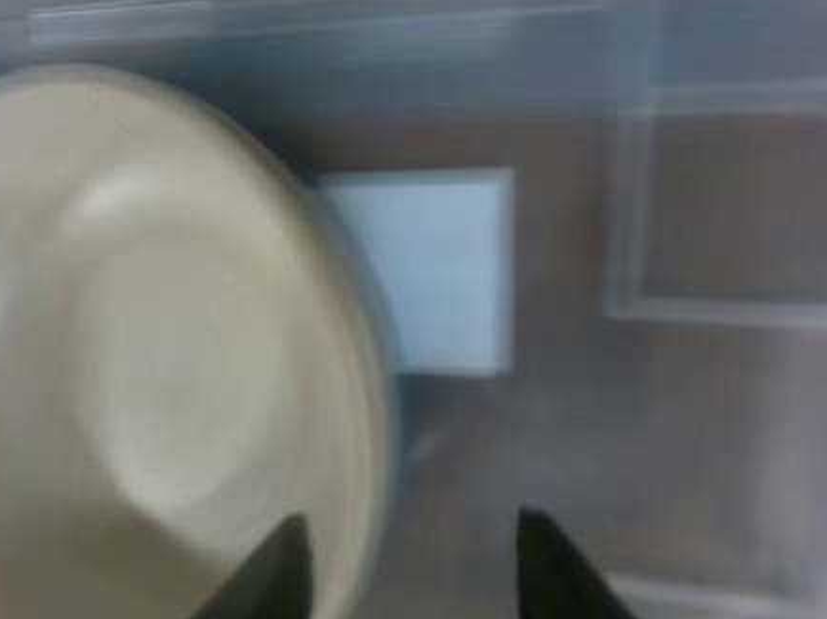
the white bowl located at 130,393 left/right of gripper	left
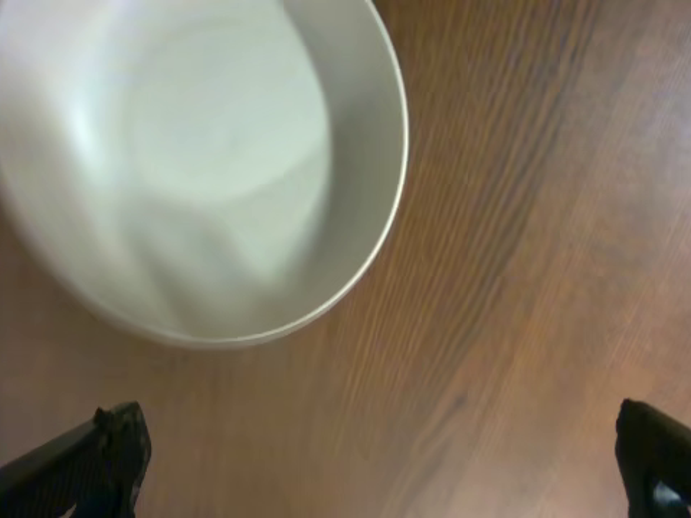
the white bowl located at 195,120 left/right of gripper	left
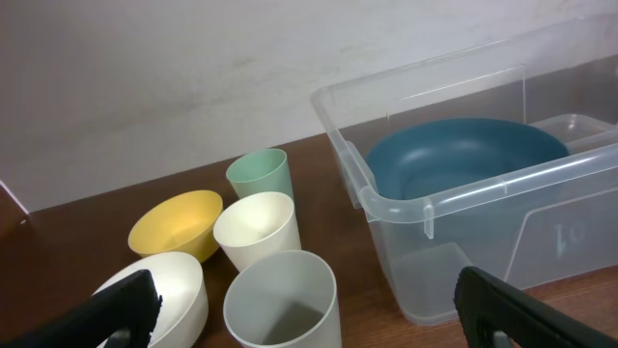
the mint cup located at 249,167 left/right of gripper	left
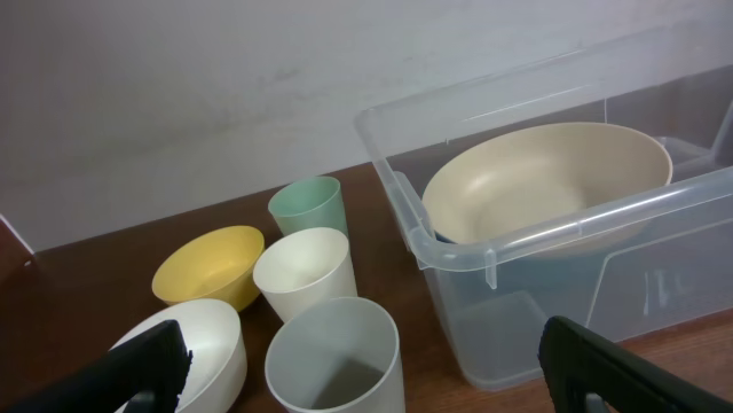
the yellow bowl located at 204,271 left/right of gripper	left
